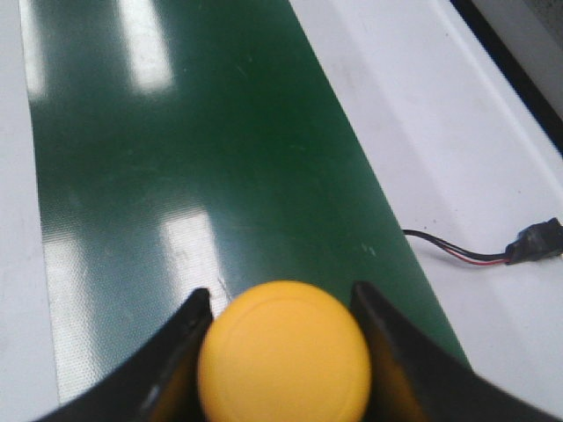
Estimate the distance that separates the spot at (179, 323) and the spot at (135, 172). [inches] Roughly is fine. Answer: Approx. 4 inches
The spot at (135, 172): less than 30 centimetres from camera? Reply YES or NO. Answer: YES
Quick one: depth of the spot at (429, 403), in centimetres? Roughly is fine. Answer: Approx. 6 centimetres
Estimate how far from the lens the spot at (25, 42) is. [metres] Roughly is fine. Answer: Approx. 0.22 metres
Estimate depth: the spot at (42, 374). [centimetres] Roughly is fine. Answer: Approx. 21 centimetres
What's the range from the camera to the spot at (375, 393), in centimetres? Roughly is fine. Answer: Approx. 9 centimetres
